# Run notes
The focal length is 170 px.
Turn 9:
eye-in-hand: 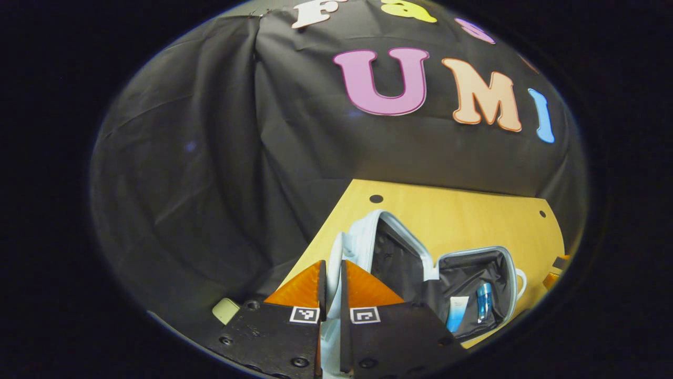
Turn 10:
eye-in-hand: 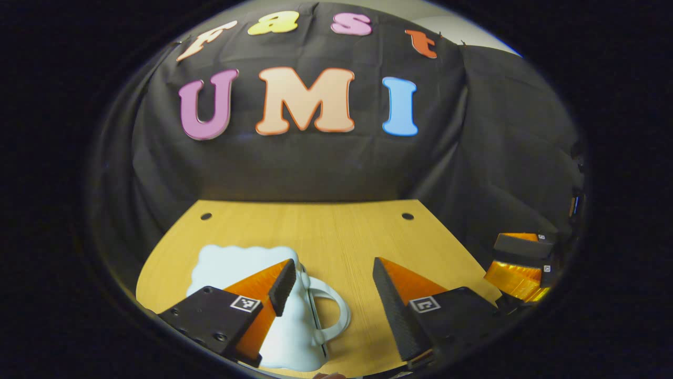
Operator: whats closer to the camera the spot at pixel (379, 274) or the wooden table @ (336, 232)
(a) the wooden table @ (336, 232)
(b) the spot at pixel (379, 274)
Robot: b
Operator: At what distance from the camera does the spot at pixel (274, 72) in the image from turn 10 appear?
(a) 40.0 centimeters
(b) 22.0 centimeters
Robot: a
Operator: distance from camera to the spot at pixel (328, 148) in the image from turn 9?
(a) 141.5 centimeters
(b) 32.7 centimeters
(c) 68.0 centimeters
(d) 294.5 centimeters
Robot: c
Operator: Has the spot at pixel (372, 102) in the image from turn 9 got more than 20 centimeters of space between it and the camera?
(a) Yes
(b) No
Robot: a
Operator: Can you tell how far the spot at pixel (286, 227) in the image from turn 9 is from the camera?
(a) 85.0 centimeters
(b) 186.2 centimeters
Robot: a
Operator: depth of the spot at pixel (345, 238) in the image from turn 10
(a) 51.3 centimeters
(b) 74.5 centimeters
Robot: a
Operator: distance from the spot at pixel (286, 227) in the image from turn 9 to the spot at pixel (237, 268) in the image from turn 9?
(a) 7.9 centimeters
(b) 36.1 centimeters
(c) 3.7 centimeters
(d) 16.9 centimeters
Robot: b
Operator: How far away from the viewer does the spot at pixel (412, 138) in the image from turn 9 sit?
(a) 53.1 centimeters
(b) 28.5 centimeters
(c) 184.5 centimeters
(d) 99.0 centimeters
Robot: a
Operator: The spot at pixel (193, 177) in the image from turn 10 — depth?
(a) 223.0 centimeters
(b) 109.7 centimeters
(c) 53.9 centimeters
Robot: c
